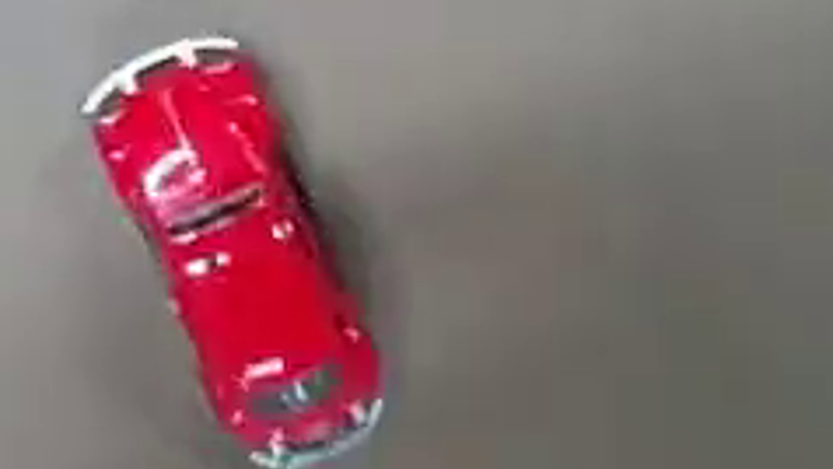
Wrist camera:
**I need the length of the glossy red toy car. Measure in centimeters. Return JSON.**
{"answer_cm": 12}

